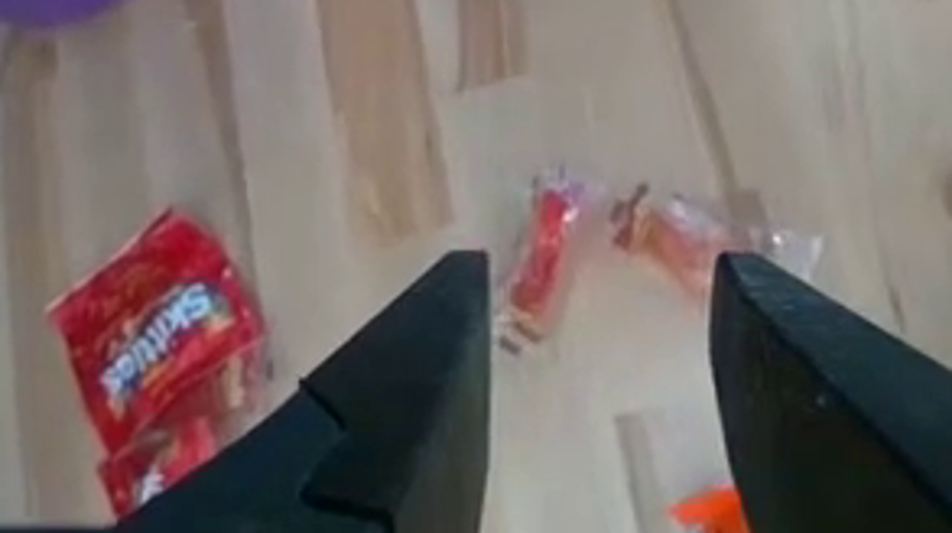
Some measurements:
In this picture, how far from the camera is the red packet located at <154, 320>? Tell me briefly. 42 centimeters.
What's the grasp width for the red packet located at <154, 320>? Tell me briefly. I'd put it at 8 centimeters.
